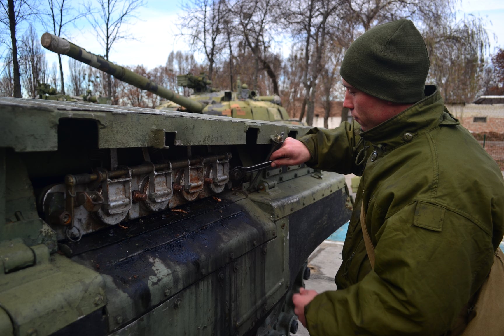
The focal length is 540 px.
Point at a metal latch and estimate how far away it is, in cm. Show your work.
Location: (160, 185)
Edges: (158, 202), (169, 162)
Size in pixels = sqrt((169 - 158)^2 + (202 - 162)^2) = 41 px
Physical size: about 13.0 cm
Distance = focal length * physical size / size in pixels = 540 * 13.0 / 41 = 171.2 cm
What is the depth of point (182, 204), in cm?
188.0
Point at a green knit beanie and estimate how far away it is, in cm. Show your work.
Location: (388, 63)
Edges: (341, 63), (429, 62)
Size in pixels = sqrt((429 - 341)^2 + (63 - 62)^2) = 88 px
Physical size: about 23.7 cm
Distance = focal length * physical size / size in pixels = 540 * 23.7 / 88 = 145.4 cm
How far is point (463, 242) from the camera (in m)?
1.270
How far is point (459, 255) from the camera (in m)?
1.266
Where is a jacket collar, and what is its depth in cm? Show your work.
Location: (411, 121)
Edges: (367, 140), (444, 105)
Size in pixels = sqrt((444 - 367)^2 + (140 - 105)^2) = 85 px
Physical size: about 23.0 cm
Distance = focal length * physical size / size in pixels = 540 * 23.0 / 85 = 146.1 cm
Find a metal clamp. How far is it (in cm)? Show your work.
Location: (117, 194)
Edges: (112, 214), (123, 166)
Size in pixels = sqrt((123 - 112)^2 + (214 - 166)^2) = 49 px
Physical size: about 14.1 cm
Distance = focal length * physical size / size in pixels = 540 * 14.1 / 49 = 155.4 cm
